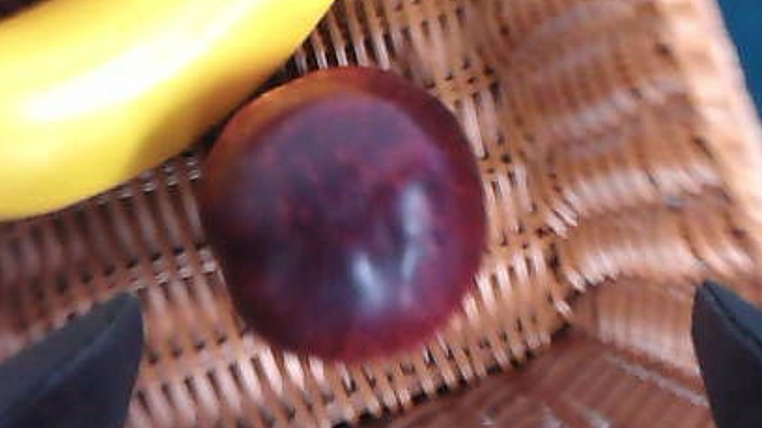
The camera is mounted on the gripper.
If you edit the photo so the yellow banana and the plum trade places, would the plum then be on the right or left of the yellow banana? Left
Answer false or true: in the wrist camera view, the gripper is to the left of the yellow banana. False
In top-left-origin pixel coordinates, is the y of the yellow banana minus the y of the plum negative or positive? Negative
